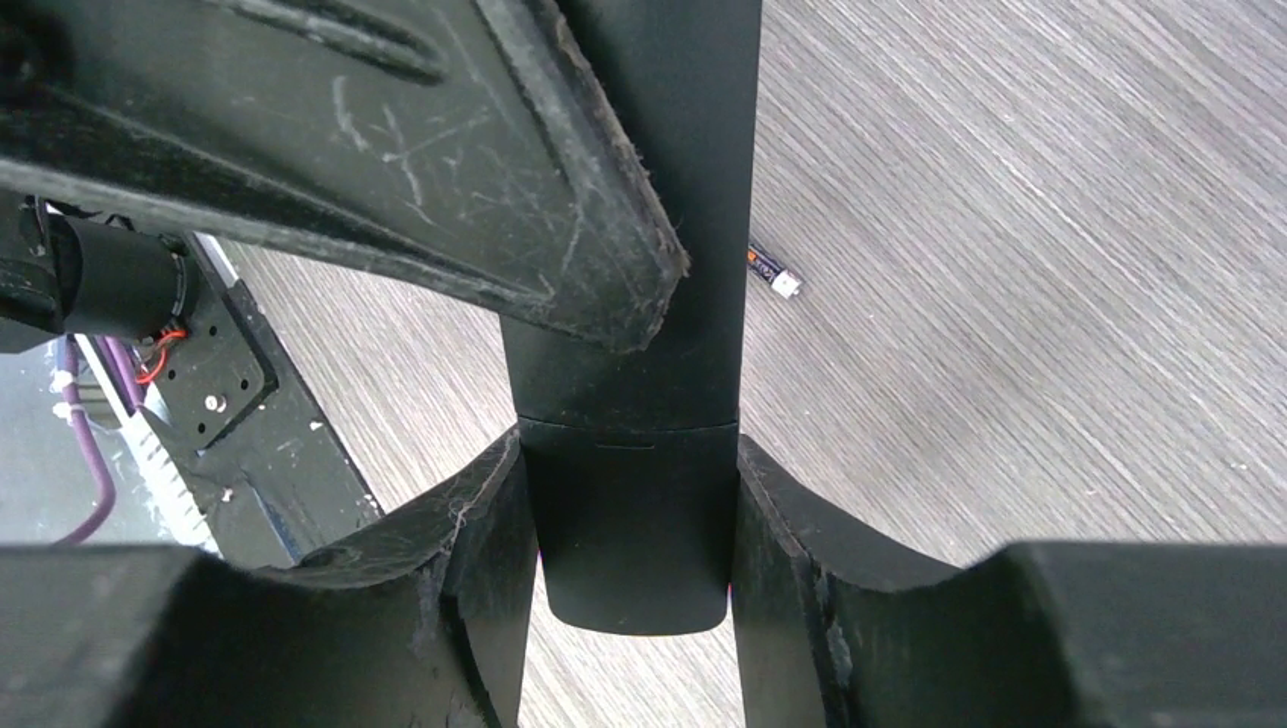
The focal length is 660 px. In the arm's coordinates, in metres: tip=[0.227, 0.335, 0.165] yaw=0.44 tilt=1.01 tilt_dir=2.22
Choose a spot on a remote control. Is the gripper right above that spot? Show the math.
Remote control: pixel (630, 546)
Where the gripper would land: (633, 440)
Gap right in the image ≈ 0.006 m
Gap up in the image ≈ -0.020 m
Image right, in the arm's axes = (cos(yaw), sin(yaw)) = (cos(0.44), sin(0.44)) = (0.905, 0.426)
Image up, in the arm's axes = (-sin(yaw), cos(yaw)) = (-0.426, 0.905)
Move = gap right × image right + gap up × image up = 0.006 × (0.905, 0.426) + (-0.020) × (-0.426, 0.905) = (0.014, -0.016) m
Target = tip + move = (0.227, 0.335) + (0.014, -0.016) = (0.241, 0.319) m
Distance to move = √(0.014² + (-0.016)²) = 0.021 m
Lined up (within 0.02 m)? 0.021 ≥ 0.02, so no
